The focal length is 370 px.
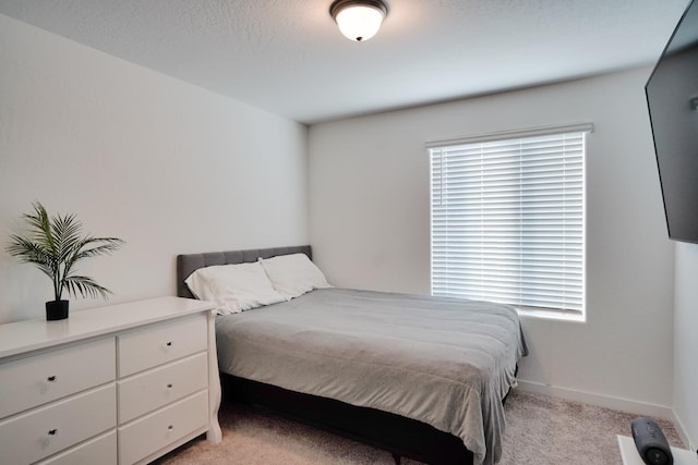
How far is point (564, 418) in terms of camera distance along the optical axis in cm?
243

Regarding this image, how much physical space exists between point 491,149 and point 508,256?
0.90 m

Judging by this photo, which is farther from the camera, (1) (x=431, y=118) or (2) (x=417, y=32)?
(1) (x=431, y=118)

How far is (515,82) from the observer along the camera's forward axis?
2752 millimetres

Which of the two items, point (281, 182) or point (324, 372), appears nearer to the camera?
point (324, 372)

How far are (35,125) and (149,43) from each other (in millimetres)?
756

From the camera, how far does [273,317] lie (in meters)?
2.44

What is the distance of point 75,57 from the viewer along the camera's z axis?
211 cm

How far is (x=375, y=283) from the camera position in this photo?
3.59m

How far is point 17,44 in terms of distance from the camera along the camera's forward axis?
1883mm

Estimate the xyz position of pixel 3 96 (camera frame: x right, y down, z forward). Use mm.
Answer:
(-1721, -680, 1830)

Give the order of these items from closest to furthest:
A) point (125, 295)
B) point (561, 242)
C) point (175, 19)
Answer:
1. point (175, 19)
2. point (125, 295)
3. point (561, 242)

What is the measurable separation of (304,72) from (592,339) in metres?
2.80

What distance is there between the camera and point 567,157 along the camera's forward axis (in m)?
2.77

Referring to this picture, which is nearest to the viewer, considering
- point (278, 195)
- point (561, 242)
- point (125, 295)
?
point (125, 295)

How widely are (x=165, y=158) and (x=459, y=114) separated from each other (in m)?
2.37

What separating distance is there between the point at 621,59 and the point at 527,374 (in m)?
2.30

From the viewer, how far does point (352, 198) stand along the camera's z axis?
370cm

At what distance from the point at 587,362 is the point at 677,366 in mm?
498

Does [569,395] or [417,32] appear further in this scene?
[569,395]

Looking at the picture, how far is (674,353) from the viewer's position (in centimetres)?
241

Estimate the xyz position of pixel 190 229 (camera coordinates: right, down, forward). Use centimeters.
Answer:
(-119, -2, 275)

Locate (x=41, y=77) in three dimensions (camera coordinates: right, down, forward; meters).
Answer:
(-1.65, -0.83, 1.97)
